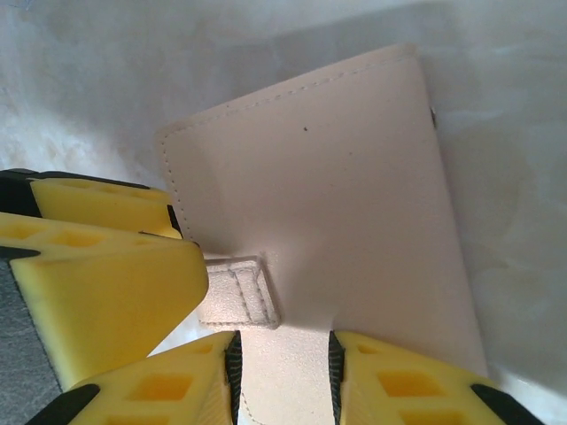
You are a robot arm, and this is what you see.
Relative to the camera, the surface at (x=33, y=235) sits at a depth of 7.8 cm.
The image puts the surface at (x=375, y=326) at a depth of 8.6 cm.
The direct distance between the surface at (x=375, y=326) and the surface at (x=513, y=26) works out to 7.1 cm.
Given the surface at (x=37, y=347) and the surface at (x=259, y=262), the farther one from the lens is the surface at (x=259, y=262).
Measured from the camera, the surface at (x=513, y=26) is 6.7 cm away.
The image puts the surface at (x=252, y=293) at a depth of 9.8 cm.
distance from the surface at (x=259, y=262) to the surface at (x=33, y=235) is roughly 5.3 cm
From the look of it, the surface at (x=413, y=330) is 8.2 cm from the camera.
